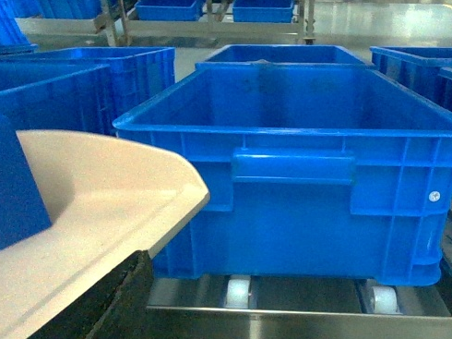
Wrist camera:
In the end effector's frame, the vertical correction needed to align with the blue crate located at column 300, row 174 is 8.1 centimetres down.
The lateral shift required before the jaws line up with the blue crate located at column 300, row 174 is 1.6 centimetres to the right.
